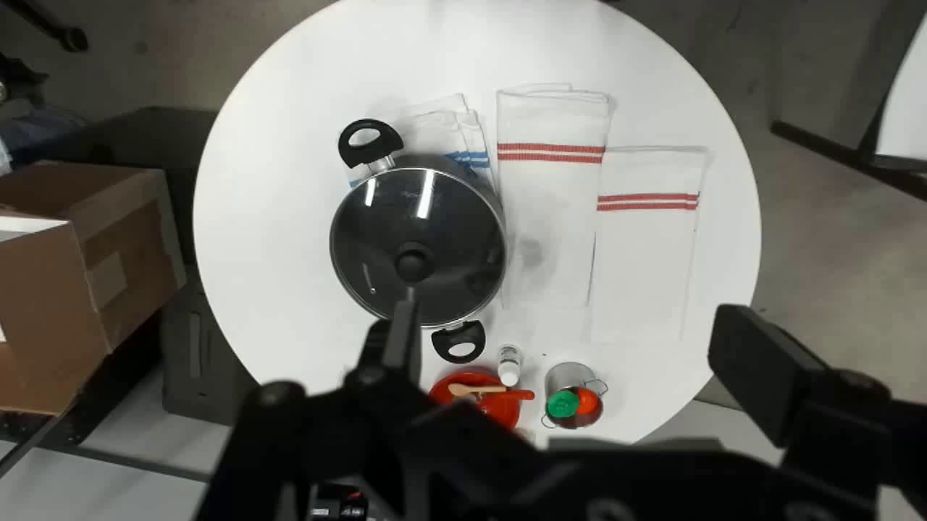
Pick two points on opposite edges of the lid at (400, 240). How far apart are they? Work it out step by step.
True size ≈ 24.4 cm
Edge pixels: (331, 225), (504, 264)
Size in the image = sqrt((504 - 331)^2 + (264 - 225)^2) = 177 px
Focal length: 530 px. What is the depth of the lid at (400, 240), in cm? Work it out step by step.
Depth = focal length * true size / size in the image = 530 * 24.4 / 177 = 73.1 cm
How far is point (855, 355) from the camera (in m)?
1.724
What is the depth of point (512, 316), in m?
0.905
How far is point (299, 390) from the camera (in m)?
0.112
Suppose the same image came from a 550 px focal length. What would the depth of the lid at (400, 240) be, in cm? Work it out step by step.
Depth = focal length * true size / size in the image = 550 * 24.4 / 177 = 75.8 cm
